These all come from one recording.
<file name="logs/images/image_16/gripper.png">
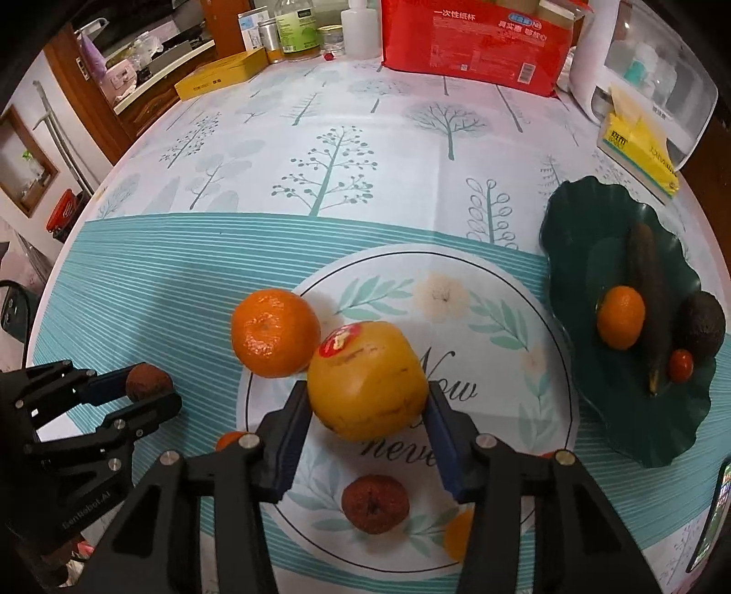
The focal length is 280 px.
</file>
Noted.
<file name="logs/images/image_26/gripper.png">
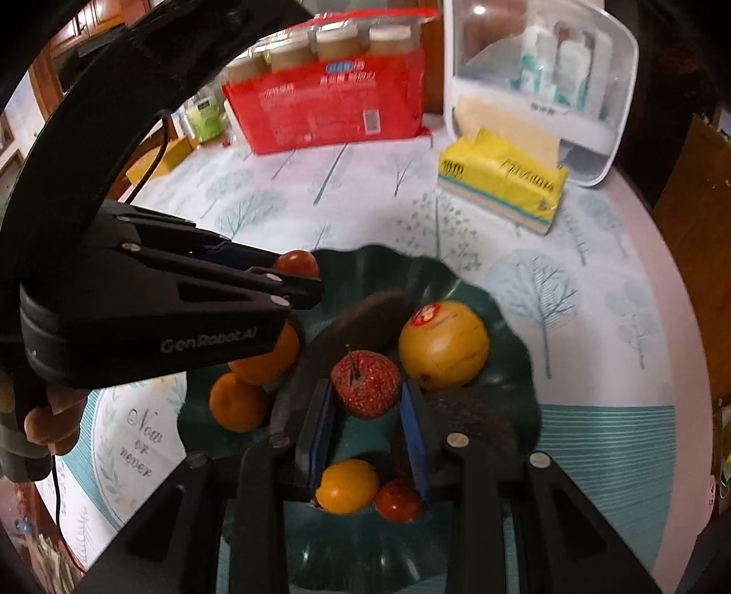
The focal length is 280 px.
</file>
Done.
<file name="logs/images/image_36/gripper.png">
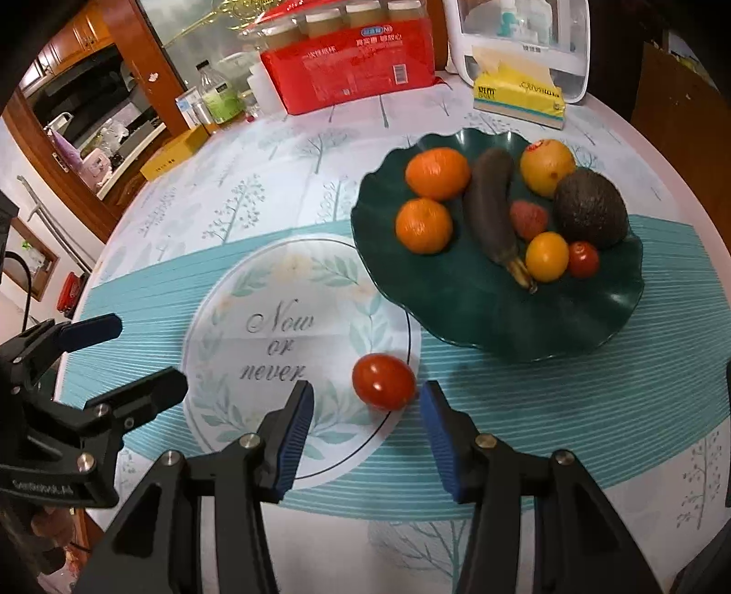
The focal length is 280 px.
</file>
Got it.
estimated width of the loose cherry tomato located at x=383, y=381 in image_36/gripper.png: 1.3 in
